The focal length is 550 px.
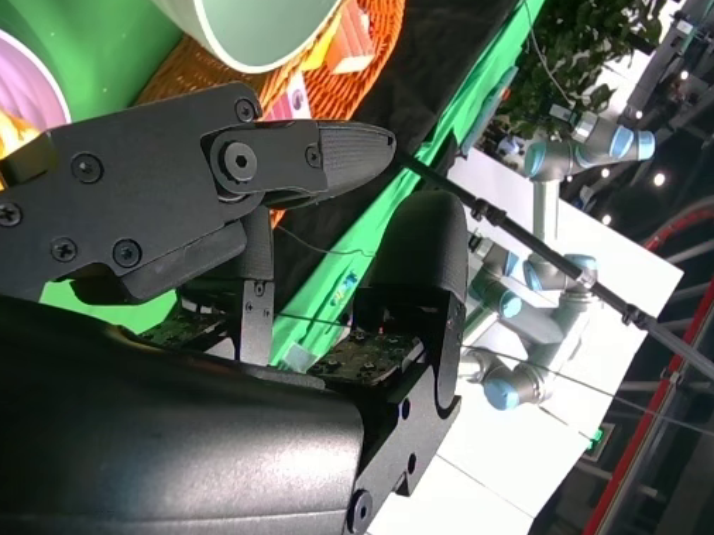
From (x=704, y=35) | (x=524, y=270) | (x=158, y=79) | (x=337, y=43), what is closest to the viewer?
(x=158, y=79)

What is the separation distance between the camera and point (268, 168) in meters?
0.12

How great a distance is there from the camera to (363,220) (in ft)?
3.47

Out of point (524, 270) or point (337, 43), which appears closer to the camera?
point (337, 43)

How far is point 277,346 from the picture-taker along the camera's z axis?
3.312 ft

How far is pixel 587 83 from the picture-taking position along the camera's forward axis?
4241 millimetres

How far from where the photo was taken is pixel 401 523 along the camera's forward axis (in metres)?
1.99

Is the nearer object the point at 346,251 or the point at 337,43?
the point at 337,43

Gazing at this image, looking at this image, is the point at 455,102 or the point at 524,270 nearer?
the point at 455,102

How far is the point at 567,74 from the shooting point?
4238 mm

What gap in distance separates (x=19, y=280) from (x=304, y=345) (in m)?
1.08

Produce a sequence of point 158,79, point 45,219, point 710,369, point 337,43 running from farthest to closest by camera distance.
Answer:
point 710,369
point 337,43
point 158,79
point 45,219

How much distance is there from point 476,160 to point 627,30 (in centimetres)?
297.7

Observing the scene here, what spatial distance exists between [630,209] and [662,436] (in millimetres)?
2986

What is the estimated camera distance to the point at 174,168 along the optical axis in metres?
0.10

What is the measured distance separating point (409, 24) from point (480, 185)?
1021 millimetres

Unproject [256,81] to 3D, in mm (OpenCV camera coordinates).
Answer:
(-60, -111, 324)

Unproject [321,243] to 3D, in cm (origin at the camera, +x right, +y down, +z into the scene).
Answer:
(-6.8, -4.6, 104.7)

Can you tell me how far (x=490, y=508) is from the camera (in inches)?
80.83

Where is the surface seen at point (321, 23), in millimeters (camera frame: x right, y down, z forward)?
(-21, -147, 326)

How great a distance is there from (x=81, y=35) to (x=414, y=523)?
6.718 feet

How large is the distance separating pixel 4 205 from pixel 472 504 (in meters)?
2.22

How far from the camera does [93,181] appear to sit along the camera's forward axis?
0.09 metres
